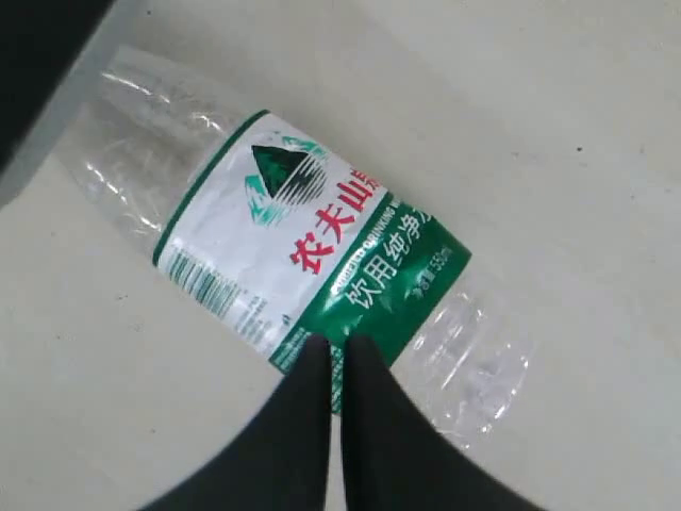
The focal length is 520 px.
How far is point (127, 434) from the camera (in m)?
0.262
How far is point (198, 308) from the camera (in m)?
0.243
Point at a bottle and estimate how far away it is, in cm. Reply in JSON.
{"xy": [282, 236], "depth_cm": 17.3}
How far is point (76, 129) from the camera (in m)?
0.238
